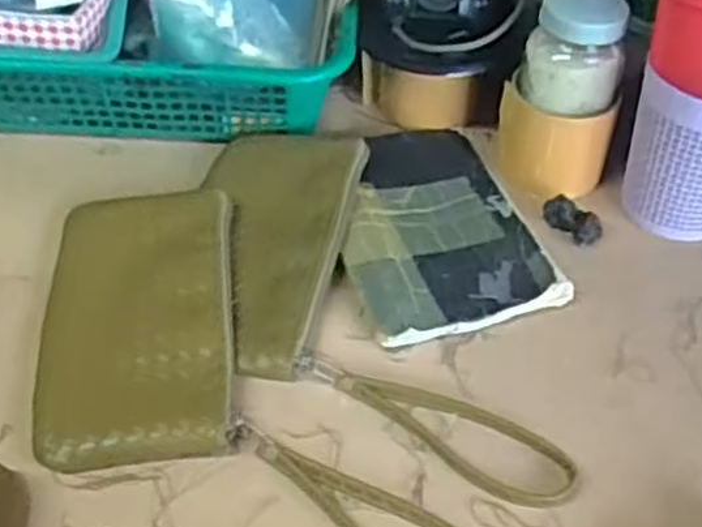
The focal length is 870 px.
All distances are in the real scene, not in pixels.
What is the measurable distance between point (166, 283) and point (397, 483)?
0.643 feet

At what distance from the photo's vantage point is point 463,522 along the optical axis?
0.462 m

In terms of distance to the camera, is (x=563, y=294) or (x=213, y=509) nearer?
(x=213, y=509)

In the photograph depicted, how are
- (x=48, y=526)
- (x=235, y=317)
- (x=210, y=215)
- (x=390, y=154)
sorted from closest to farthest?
(x=48, y=526)
(x=235, y=317)
(x=210, y=215)
(x=390, y=154)

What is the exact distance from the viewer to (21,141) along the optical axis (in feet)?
2.218

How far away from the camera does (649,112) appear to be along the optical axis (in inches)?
23.38

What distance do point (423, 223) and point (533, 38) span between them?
0.151 meters

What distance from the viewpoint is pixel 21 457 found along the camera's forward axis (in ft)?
1.626

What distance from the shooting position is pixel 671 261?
607 millimetres

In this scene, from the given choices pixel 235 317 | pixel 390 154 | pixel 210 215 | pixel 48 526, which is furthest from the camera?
pixel 390 154

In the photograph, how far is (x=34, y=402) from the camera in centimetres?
51.3

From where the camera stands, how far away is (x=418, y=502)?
475 millimetres

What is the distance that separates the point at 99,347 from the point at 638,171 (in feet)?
1.263

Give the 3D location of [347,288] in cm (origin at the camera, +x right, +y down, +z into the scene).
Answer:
(-0.2, 1.7, 58.1)

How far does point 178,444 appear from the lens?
484mm

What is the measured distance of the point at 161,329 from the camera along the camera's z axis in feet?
1.765

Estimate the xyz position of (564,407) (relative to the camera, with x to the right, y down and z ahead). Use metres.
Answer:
(0.129, 0.087, 0.518)

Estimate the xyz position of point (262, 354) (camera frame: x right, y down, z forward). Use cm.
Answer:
(-5.3, 5.5, 52.9)

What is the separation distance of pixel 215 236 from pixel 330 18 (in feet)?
0.692

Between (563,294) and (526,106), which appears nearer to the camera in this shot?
(563,294)

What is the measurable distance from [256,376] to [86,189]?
20.4 cm

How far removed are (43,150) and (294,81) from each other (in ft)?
0.634

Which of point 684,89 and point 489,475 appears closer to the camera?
point 489,475
